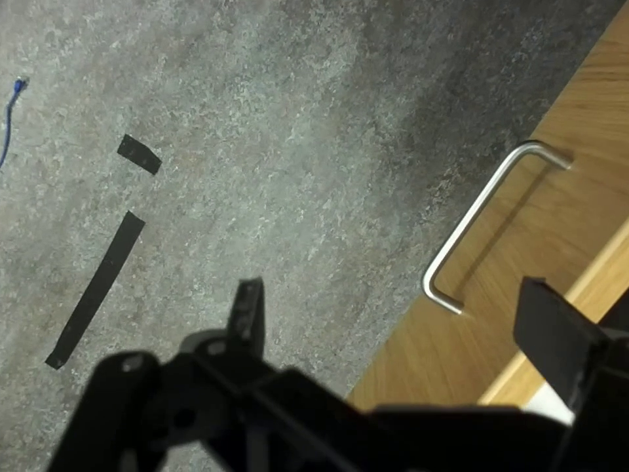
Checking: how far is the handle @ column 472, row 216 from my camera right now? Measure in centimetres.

about 27 centimetres

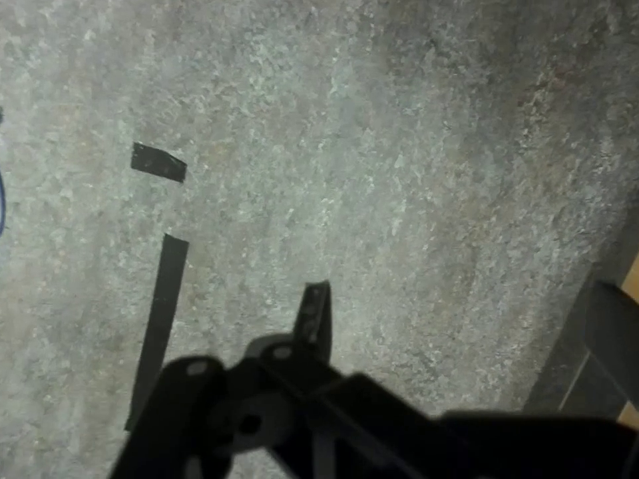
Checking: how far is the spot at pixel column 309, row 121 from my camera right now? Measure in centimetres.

about 85 centimetres

